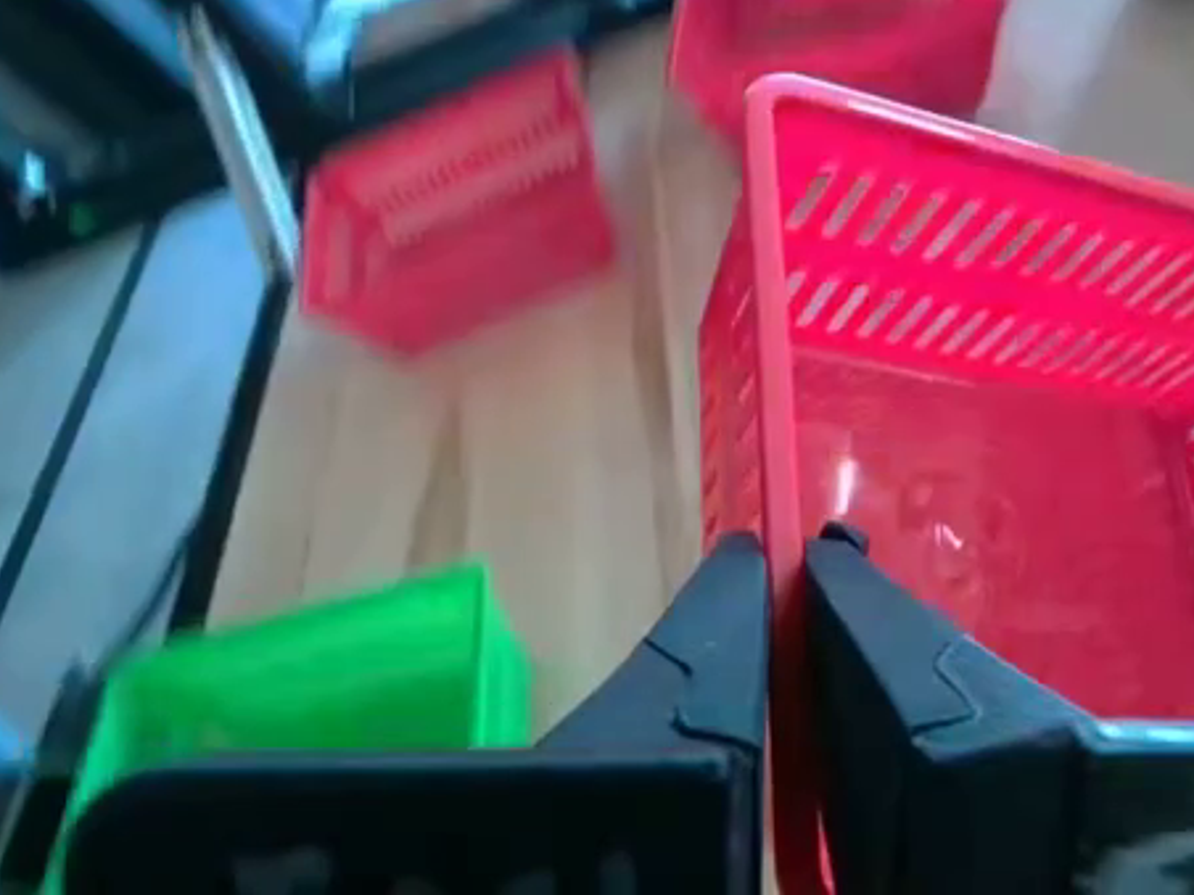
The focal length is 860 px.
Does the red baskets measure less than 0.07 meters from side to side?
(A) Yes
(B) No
(B)
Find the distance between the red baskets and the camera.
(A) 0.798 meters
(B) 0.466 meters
(B)
